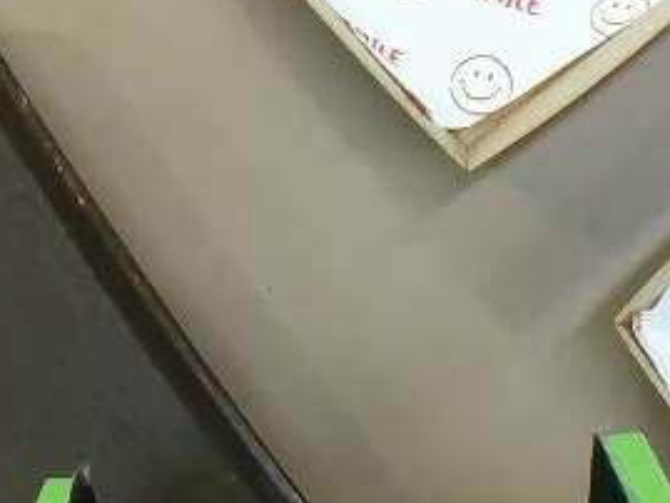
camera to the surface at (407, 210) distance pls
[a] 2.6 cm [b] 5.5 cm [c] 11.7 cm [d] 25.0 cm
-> d
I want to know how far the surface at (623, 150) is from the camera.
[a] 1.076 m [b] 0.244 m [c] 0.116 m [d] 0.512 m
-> b
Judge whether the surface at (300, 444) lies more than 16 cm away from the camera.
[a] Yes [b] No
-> a
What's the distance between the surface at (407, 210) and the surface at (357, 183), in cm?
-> 1.6 cm
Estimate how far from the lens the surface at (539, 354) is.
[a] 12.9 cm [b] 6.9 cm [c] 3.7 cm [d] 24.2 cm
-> d
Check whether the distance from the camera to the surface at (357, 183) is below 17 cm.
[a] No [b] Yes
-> a
